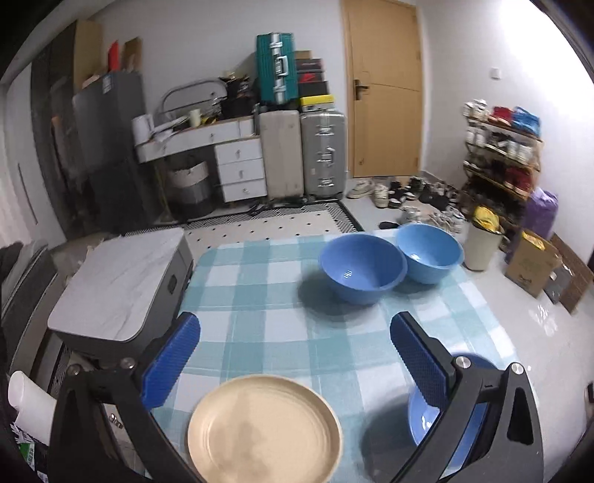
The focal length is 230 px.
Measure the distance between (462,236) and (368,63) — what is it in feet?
5.954

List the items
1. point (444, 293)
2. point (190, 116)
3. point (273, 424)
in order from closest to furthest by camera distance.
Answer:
1. point (273, 424)
2. point (444, 293)
3. point (190, 116)

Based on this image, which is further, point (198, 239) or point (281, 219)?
point (281, 219)

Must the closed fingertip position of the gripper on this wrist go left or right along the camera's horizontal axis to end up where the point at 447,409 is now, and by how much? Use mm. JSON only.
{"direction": "right", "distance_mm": 48}

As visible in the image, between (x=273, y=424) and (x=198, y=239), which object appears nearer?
(x=273, y=424)

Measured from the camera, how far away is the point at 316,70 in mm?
1411

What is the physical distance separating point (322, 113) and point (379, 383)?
1707 millimetres

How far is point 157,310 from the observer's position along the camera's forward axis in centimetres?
60.3

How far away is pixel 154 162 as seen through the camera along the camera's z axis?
157.5cm

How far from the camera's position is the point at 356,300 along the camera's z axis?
394 millimetres

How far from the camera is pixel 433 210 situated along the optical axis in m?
1.657

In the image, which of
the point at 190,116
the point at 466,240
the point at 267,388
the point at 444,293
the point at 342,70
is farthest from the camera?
the point at 342,70

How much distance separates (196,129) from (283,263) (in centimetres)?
141.7

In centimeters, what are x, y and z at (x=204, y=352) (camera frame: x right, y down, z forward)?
(-16.5, 19.2, 35.8)

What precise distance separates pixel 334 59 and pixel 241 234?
1829 mm

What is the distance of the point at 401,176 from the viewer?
7.748 feet

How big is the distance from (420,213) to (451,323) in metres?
1.176

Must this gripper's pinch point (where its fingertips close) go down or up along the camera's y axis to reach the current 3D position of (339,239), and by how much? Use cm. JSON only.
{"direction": "up", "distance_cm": 5.0}

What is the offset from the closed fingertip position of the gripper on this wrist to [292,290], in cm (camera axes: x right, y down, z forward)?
(-0.5, 5.9, 35.2)

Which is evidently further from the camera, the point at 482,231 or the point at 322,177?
the point at 322,177

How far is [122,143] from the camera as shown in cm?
127.4

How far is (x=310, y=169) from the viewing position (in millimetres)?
1718

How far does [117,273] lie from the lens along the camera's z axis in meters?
0.691

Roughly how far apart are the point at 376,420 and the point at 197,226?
5.716 ft

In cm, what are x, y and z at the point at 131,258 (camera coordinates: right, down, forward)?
(-67.9, 4.7, 76.8)

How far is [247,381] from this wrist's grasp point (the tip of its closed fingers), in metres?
0.231

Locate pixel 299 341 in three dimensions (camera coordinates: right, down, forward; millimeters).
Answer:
(9, 167, 377)
